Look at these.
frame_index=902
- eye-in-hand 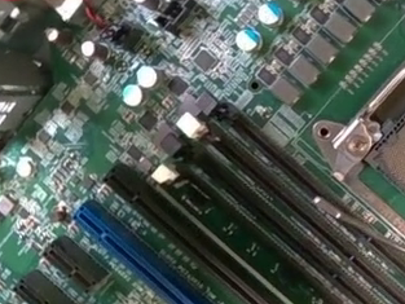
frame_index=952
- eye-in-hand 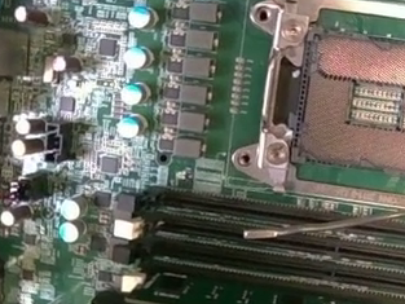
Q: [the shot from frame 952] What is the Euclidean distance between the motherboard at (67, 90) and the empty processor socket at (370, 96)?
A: 120 millimeters.
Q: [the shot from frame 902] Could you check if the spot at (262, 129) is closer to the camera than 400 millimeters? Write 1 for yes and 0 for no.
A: 1
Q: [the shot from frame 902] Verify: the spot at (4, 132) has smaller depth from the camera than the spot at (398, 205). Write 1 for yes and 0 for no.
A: 0
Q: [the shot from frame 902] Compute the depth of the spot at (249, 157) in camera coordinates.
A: 199 millimeters.
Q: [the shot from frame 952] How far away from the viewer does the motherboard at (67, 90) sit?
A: 213 millimeters.
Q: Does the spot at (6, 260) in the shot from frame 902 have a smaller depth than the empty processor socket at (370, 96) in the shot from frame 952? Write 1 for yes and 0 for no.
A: 0
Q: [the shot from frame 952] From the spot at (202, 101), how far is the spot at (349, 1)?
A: 67 millimeters.
